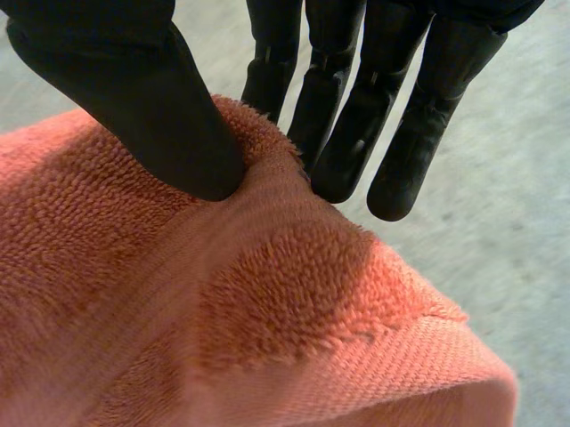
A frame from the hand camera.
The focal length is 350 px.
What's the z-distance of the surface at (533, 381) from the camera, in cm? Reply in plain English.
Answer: The depth of the surface at (533, 381) is 48.4 cm.
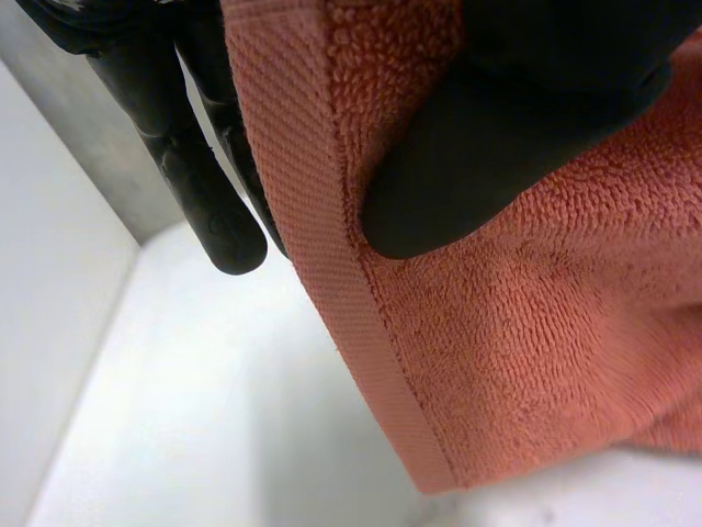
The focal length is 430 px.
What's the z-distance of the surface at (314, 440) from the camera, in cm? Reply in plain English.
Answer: The depth of the surface at (314, 440) is 26.8 cm.
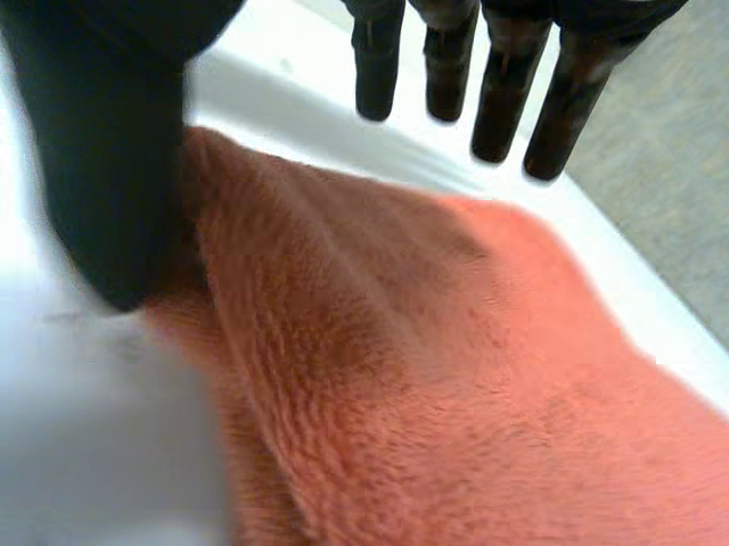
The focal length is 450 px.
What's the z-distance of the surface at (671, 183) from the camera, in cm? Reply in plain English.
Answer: The depth of the surface at (671, 183) is 63.8 cm.
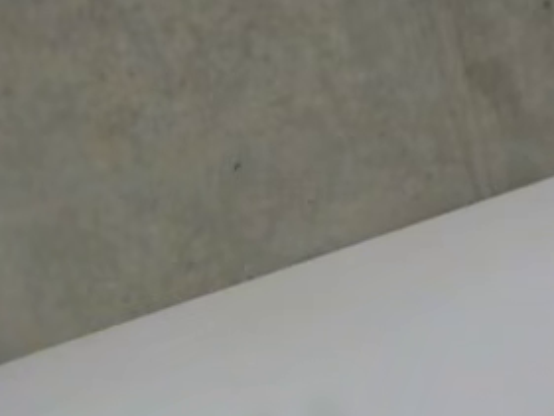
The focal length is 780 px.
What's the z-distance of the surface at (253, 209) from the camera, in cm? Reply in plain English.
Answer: The depth of the surface at (253, 209) is 68.8 cm.
